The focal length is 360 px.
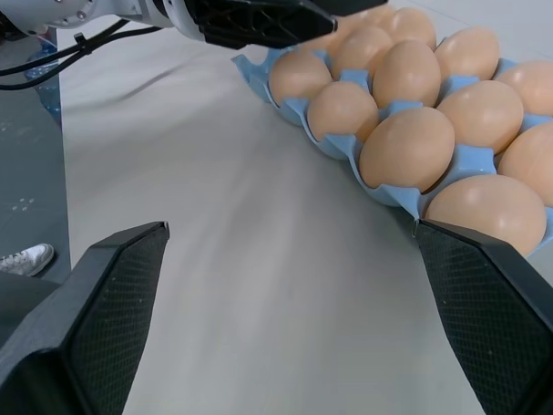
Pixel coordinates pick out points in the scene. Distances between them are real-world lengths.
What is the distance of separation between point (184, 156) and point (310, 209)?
99mm

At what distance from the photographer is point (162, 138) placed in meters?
0.265

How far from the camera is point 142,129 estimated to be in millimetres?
274

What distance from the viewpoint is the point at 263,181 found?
229 mm

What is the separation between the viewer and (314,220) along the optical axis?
20.6cm

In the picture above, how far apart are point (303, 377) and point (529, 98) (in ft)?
0.601

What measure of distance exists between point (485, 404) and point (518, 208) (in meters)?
0.099

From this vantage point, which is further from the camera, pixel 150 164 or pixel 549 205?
pixel 150 164

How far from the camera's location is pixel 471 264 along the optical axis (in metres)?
0.076

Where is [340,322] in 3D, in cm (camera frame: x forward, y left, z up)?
(16.3, -2.9, -5.2)

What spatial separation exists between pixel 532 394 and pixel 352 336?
4.01 inches

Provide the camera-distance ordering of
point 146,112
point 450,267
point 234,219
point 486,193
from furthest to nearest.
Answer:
point 146,112
point 234,219
point 486,193
point 450,267

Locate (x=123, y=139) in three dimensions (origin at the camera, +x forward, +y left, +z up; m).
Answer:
(0.269, 0.115, 0.052)

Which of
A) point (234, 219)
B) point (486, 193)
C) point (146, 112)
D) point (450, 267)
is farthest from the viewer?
point (146, 112)

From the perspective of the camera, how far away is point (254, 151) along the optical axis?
9.75 inches

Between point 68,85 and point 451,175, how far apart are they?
334mm

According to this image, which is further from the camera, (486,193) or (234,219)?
(234,219)

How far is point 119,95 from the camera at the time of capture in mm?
311

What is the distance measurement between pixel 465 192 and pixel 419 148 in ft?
0.098

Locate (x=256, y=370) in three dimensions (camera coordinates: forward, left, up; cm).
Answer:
(15.4, 0.9, -7.0)

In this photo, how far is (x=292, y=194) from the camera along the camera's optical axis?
8.68 inches

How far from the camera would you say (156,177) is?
23.9 centimetres

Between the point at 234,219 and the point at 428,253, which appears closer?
the point at 428,253
